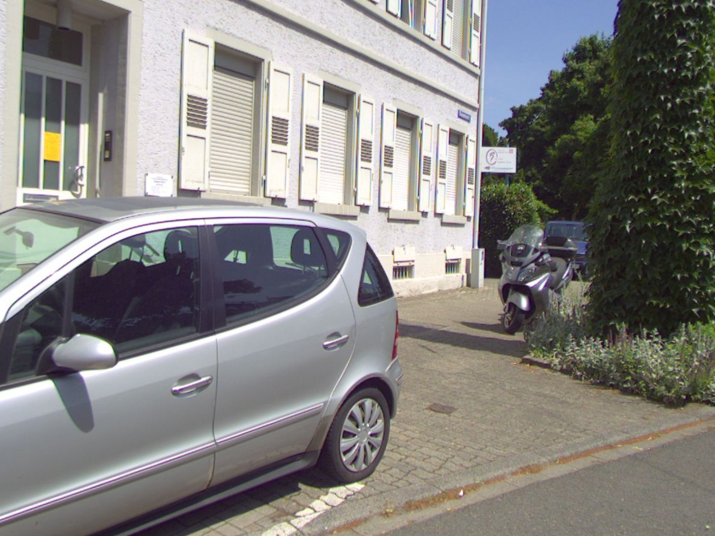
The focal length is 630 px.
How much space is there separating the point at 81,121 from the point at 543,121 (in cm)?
5682

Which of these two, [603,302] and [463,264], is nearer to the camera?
[603,302]

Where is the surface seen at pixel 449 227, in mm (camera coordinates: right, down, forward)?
(2033, -895, 14776)

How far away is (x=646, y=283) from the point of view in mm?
7130

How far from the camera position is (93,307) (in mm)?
3709

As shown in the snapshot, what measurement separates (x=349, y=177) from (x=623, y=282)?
5014 mm

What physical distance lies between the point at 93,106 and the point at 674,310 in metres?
6.66

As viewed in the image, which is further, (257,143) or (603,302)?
(257,143)

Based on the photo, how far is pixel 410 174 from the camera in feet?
43.4

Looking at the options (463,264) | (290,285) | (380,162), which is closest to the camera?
(290,285)

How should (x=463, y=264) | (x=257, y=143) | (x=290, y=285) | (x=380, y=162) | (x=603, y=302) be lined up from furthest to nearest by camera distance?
(x=463, y=264)
(x=380, y=162)
(x=257, y=143)
(x=603, y=302)
(x=290, y=285)

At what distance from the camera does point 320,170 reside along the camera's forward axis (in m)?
10.00

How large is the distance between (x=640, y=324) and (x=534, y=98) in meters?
60.0

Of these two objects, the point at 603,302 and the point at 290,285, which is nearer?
the point at 290,285

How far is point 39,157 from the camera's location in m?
6.36

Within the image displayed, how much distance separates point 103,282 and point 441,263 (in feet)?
36.5

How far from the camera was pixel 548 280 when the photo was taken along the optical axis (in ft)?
30.7

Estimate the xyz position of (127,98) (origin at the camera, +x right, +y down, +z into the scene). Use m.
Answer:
(-2.56, -1.82, 6.66)

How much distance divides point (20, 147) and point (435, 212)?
30.9 feet

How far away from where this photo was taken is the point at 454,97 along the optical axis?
1458cm

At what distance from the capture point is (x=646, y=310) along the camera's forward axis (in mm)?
7089

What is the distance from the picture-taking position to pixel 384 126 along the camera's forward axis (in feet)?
38.5

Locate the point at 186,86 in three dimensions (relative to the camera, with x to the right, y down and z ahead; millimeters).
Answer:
(-2066, -2119, 7347)
